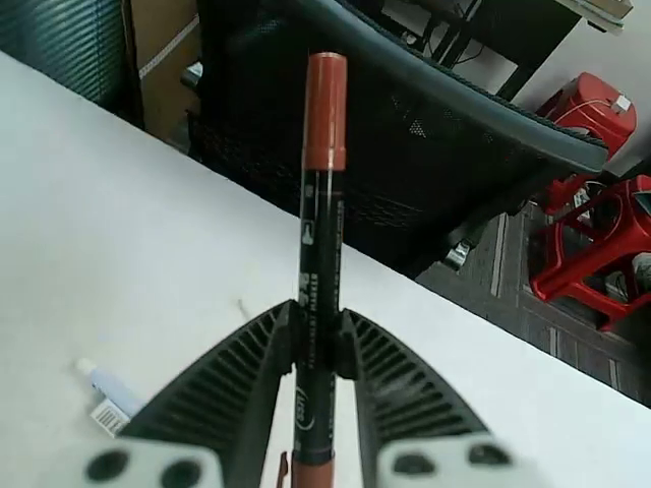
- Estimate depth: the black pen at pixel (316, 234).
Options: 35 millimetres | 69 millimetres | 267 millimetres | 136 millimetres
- 136 millimetres
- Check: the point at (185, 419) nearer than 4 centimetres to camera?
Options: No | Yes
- No
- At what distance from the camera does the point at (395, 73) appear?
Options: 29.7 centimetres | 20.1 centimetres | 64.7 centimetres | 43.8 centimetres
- 43.8 centimetres
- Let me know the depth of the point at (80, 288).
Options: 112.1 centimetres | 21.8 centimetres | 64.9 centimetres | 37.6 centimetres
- 37.6 centimetres
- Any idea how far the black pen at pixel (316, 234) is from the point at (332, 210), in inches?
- 0.3 inches
